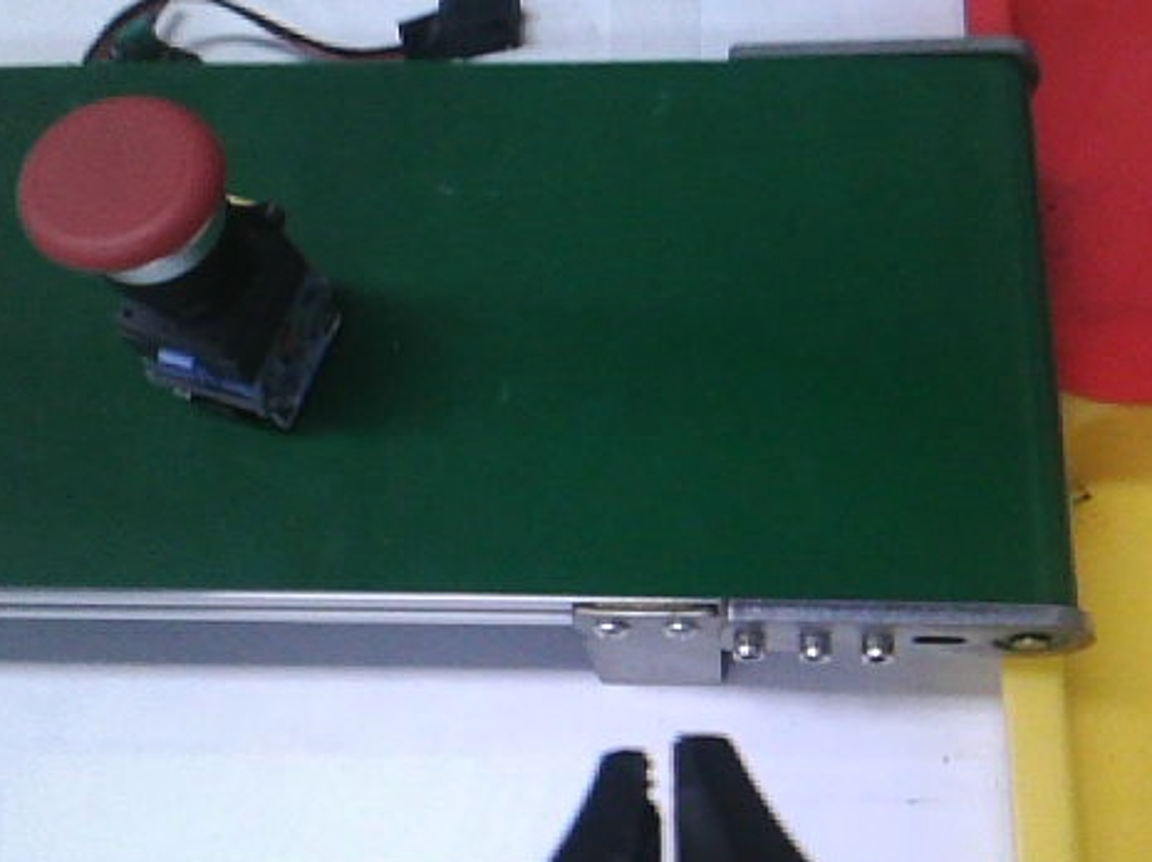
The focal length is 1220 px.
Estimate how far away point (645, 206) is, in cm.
30.4
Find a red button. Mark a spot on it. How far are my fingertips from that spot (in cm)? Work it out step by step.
Where the fingertips would meet: pixel (684, 840), depth ≈ 11.7 cm
Red button: pixel (125, 182), depth ≈ 22.1 cm
Forward = object depth − fingertip depth = 22.1 − 11.7 = 10.4 cm
Right of the fingertips ≈ -9.8 cm
Down from the fingertips ≈ -9.0 cm
Total distance = √(forward² + right² + down²) = √(10.4² + (-9.8)² + (-9.0)²) = 16.9 cm
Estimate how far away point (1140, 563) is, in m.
0.331
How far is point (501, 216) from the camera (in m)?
0.305
